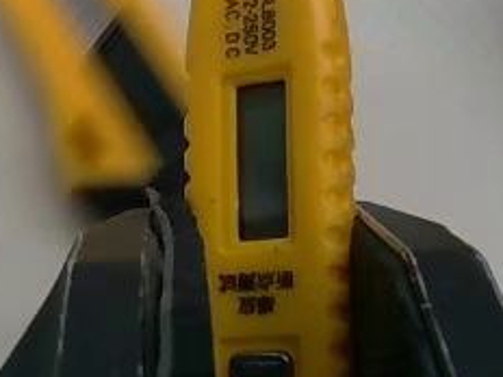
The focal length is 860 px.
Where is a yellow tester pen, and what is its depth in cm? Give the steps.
Position in the image: (269, 165)
Opposite edges: (190, 191), (353, 186)
Apparent size = √((353 − 190)² + (191 − 186)²) = 163 px
True size ≈ 1.7 cm
Depth = focal length × true size ÷ apparent size = 860 × 1.7 ÷ 163 = 9.0 cm
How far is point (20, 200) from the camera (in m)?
0.159
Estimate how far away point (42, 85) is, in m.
0.170
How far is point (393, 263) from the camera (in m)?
0.072
